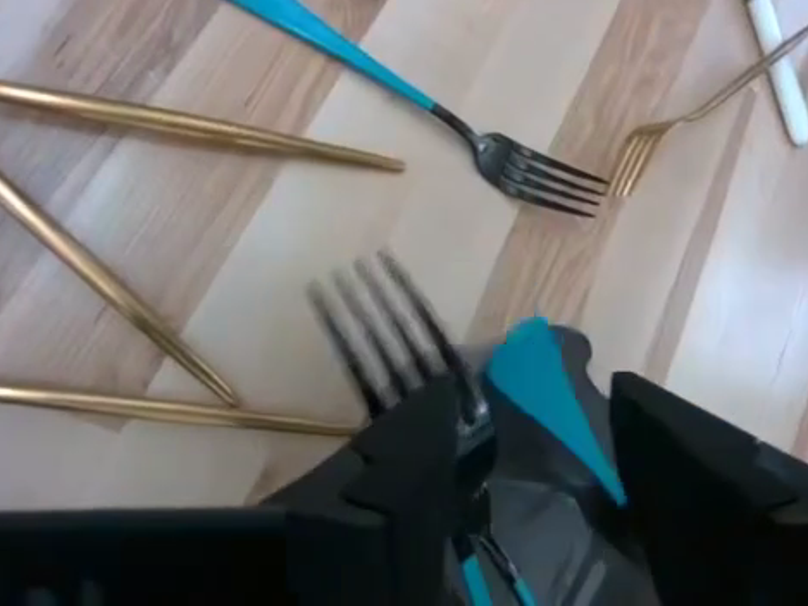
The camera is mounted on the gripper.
Q1. How far are the tips of the gripper jaws from the fork at (526, 174) in m? A rough figure will do.
A1. 0.15 m

Q2. Relative to the gripper, where exactly is the blue handle at (312, 26): left/right, above/below, ahead/behind in m? A rough figure will do.
A2. 0.07 m to the left / 0.08 m up / 0.12 m forward

